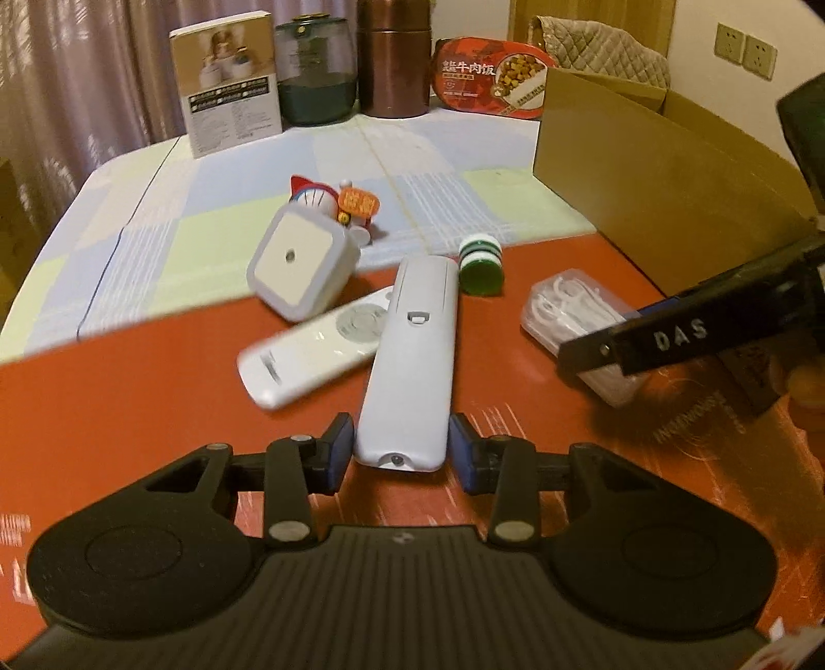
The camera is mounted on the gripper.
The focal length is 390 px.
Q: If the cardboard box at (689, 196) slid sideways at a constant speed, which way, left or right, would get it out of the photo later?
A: Left.
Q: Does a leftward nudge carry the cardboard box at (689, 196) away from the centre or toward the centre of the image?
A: Toward the centre.
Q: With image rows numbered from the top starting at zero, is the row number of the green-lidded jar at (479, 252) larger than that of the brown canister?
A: Yes.
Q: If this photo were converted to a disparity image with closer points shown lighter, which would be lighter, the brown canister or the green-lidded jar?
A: The green-lidded jar.
